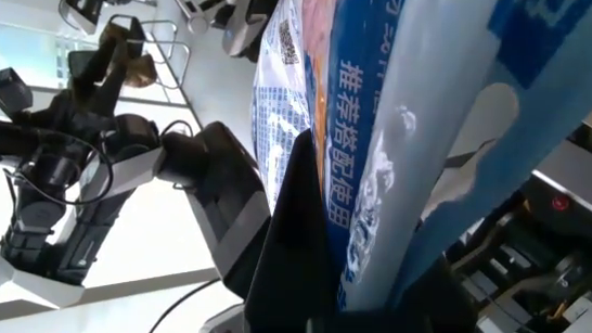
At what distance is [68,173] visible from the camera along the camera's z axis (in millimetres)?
521

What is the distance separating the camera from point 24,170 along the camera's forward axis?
1.663 ft

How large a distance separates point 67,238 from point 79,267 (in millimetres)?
65

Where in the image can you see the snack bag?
(390, 131)

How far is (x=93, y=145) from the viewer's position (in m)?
0.525

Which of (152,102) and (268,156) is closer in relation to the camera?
(268,156)

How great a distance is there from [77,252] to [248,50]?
161.0 centimetres

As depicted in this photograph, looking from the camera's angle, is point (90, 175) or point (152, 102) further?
point (152, 102)

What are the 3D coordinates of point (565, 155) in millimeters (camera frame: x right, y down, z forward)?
(605, -24, 778)

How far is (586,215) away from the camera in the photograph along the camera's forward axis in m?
0.745

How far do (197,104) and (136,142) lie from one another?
7.872 feet

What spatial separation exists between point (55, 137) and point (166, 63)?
119.86 inches

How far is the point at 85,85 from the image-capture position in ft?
1.768

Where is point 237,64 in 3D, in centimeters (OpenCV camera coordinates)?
(-38.2, -67.2, 232.5)

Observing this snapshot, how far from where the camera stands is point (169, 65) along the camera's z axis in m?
3.264

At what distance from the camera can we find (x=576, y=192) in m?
0.760

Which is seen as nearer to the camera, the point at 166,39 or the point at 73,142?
the point at 73,142

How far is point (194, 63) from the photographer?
9.528 feet
